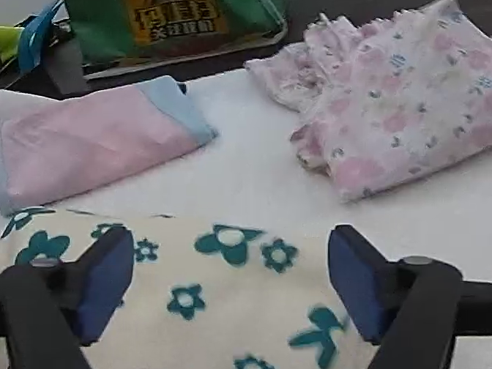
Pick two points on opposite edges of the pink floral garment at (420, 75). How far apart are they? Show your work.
Real size ≈ 15.7 cm
Edge pixels: (290, 140), (491, 40)
Apparent size = √((491 - 290)² + (140 - 40)²) = 225 px
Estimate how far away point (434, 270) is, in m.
0.09
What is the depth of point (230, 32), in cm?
64.4
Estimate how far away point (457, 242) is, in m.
0.26
